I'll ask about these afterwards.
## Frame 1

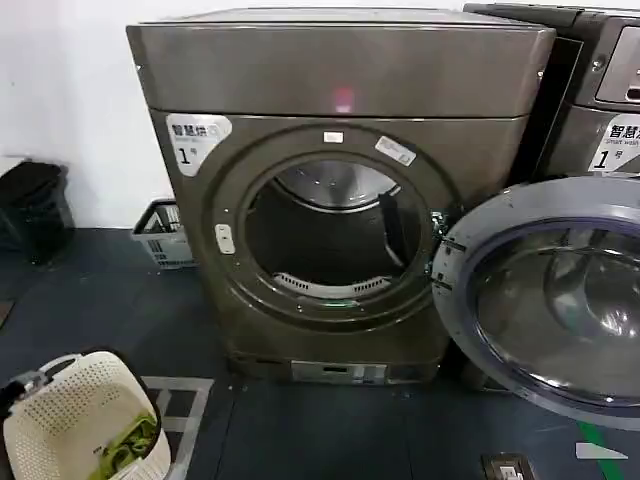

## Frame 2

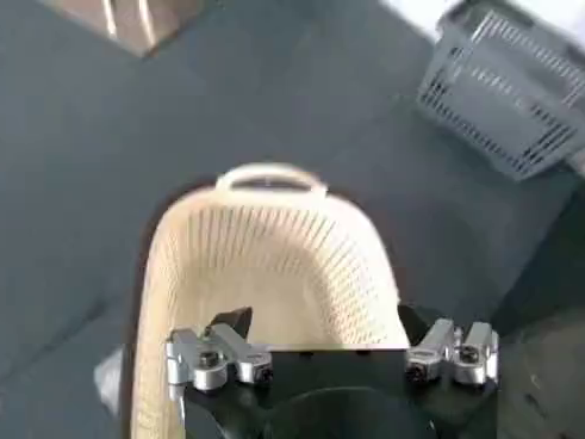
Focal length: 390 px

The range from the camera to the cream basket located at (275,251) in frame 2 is 0.62 m.
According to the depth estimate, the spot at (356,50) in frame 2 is 1.13 m from the camera.
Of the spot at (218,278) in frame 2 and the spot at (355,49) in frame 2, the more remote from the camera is the spot at (355,49) in frame 2.
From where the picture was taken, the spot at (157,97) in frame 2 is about 0.84 m away.
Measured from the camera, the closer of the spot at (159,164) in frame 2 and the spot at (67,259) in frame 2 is the spot at (67,259) in frame 2.
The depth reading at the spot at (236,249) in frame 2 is 0.60 m.
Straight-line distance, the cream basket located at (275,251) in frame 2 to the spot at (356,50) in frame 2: 0.77 m.
